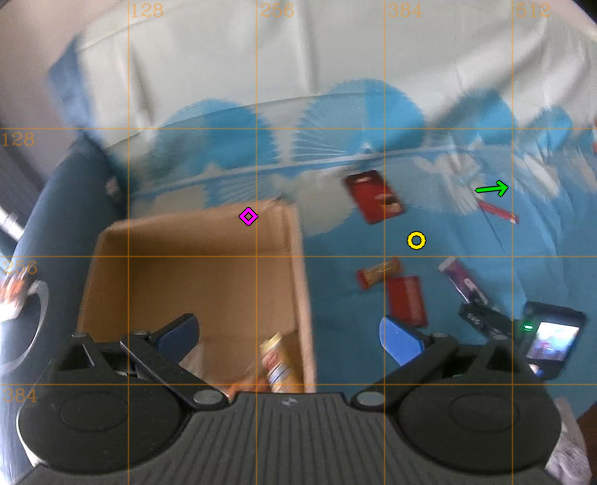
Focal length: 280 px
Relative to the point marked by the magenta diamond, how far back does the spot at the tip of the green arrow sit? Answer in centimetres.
11.0 centimeters
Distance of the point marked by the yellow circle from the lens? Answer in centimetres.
43.0 centimeters
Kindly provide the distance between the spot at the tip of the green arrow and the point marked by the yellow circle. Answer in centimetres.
29.0 centimeters
